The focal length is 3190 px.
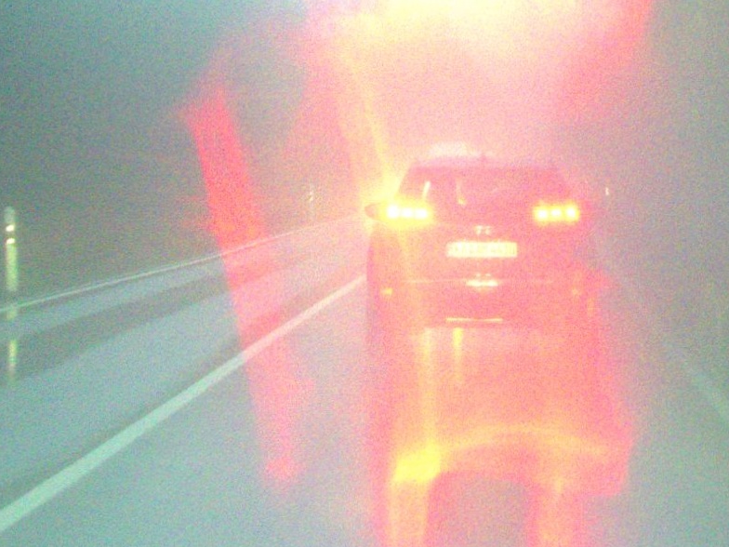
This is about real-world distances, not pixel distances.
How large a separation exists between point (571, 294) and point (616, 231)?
1.83 ft

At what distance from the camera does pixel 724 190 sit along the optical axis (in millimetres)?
38402

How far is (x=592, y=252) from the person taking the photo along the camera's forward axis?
22792 millimetres

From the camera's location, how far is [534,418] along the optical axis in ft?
75.1

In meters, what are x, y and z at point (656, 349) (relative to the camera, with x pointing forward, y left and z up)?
(22.77, -2.09, -0.54)

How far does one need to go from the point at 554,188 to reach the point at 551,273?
25.8 inches

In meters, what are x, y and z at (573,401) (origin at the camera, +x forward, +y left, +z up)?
(22.84, -1.50, -0.91)

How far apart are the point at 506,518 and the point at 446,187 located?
94.1 inches

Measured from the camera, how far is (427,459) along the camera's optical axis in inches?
904

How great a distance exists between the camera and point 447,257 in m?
22.8

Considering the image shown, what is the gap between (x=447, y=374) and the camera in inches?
901

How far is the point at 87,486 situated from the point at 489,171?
27.7 feet

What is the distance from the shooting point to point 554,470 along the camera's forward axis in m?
22.8

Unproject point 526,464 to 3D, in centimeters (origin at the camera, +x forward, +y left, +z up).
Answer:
(2280, -116, -136)

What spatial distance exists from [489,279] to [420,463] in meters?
1.40

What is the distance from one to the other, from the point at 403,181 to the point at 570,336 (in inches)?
64.3

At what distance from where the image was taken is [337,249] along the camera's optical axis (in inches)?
901

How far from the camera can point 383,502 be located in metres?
22.9
